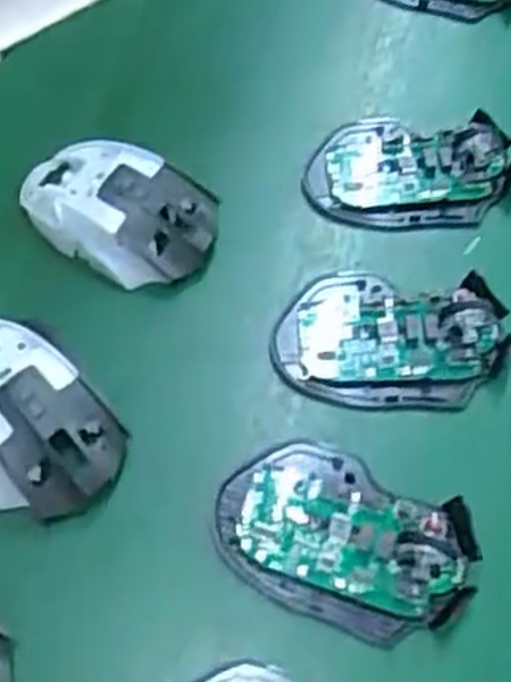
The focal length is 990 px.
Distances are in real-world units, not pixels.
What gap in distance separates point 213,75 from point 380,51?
0.116 m

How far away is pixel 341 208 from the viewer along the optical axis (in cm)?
54.8

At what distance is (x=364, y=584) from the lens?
17.75 inches

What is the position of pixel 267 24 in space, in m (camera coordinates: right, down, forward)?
(0.008, -0.217, 0.657)

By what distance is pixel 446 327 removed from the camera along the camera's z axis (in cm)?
49.9

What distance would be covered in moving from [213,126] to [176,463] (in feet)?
0.812

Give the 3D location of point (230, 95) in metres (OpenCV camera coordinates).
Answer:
(-0.017, -0.166, 0.655)

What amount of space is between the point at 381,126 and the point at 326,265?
0.101 metres

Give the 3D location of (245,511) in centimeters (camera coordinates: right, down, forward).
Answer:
(-0.5, 7.7, 46.3)

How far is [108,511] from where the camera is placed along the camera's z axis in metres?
0.499

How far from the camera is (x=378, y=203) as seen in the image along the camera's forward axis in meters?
0.550

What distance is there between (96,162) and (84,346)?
100mm

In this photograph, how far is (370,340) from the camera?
0.506 m

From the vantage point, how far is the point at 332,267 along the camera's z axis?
1.741 ft

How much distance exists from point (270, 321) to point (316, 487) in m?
0.090

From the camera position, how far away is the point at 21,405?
45.9cm

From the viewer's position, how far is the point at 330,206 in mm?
549
